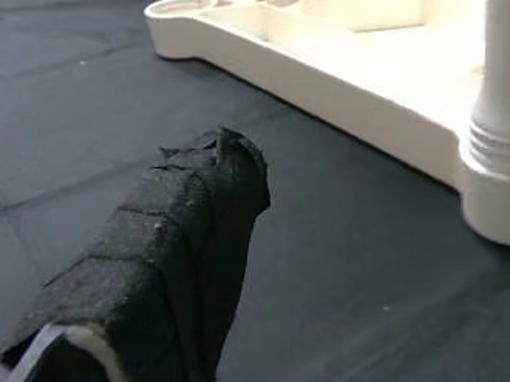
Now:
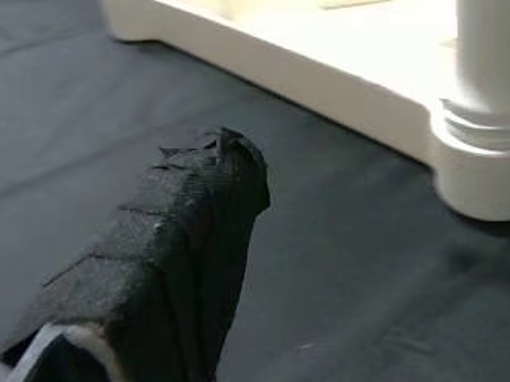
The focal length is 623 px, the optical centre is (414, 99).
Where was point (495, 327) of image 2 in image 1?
out of view
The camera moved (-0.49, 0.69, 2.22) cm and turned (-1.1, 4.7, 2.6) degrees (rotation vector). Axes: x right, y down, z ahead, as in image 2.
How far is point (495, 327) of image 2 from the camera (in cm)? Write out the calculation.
In image 1: out of view, so can't triangulate
Estimated depth ≈ 20.2 cm
